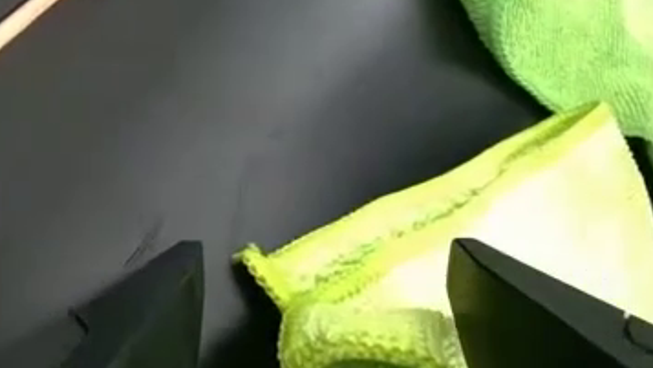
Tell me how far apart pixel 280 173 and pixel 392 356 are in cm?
5.0

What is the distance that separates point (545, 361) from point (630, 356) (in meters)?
0.013

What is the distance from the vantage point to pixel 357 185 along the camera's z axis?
147 mm

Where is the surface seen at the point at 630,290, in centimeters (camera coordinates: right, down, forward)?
(8.5, 3.0, 17.7)

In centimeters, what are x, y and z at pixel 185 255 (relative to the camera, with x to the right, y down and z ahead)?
(-2.3, 1.2, 9.5)

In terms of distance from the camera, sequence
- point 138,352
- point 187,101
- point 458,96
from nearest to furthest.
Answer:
point 138,352
point 187,101
point 458,96

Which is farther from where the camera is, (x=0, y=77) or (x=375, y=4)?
(x=375, y=4)

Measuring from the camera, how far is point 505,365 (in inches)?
3.49

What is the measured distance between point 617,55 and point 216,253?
18.0 cm

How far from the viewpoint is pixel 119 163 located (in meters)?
0.109

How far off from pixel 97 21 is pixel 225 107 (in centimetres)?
3.2

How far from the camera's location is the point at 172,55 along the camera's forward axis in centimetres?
12.4

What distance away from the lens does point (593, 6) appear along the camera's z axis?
8.87 inches

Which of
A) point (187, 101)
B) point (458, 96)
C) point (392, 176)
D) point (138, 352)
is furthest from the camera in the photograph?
point (458, 96)

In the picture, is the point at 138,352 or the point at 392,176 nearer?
the point at 138,352

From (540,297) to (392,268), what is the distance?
0.146 ft

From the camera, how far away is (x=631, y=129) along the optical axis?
22.2 centimetres

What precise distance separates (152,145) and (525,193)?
94 millimetres

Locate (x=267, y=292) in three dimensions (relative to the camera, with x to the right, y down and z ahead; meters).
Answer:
(-0.012, 0.021, 0.116)

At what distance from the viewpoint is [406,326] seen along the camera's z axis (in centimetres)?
10.7

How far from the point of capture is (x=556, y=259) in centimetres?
16.0

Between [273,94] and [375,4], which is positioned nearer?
[273,94]

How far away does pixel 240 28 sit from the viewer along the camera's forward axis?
13.8 cm
